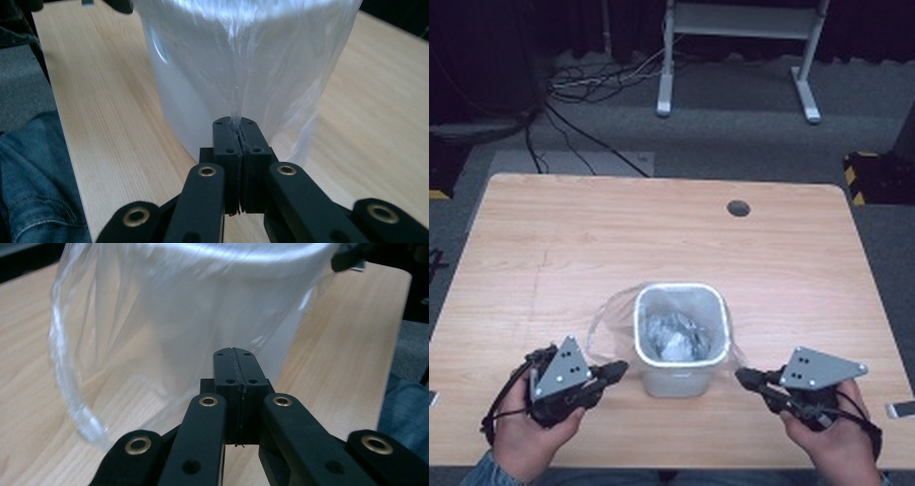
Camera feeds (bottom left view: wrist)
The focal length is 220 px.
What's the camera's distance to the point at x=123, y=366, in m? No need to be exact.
0.26 metres
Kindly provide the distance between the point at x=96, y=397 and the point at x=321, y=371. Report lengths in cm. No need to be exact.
25 centimetres
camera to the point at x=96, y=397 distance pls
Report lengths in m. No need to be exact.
0.23 metres
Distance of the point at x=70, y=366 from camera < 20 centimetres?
no
